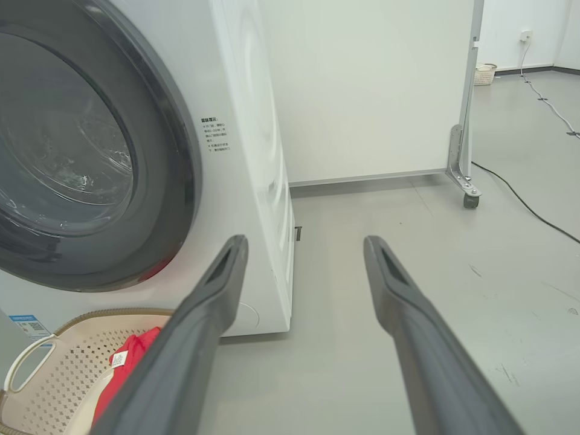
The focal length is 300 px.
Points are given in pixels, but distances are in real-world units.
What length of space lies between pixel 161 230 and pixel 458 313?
601 mm

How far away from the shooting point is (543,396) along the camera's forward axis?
0.44 m

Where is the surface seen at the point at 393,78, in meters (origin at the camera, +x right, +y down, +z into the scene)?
(0.276, -0.373, 0.819)

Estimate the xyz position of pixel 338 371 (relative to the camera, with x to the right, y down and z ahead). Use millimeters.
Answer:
(90, 290, 538)

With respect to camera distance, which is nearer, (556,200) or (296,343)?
(296,343)

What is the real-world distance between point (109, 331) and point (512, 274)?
0.89m

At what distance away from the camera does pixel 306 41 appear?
79.5cm

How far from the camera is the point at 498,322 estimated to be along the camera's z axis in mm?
575

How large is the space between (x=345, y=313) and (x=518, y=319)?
348mm

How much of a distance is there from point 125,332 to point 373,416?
1.592 feet

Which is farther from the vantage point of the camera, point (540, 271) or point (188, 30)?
point (540, 271)

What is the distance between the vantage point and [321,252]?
2.830ft

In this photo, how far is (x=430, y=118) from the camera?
0.87 m

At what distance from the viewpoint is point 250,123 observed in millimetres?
421

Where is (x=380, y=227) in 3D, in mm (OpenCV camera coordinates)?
(281, 30, 927)

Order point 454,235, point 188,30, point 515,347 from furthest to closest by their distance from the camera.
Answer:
1. point 454,235
2. point 515,347
3. point 188,30

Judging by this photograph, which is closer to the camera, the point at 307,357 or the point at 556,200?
the point at 307,357

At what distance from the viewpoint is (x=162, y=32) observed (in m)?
0.32

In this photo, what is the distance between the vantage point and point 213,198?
0.43m

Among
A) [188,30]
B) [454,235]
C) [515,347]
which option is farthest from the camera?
[454,235]

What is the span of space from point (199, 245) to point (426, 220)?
723mm

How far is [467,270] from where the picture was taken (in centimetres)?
71.2

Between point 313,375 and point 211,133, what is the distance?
0.45 metres
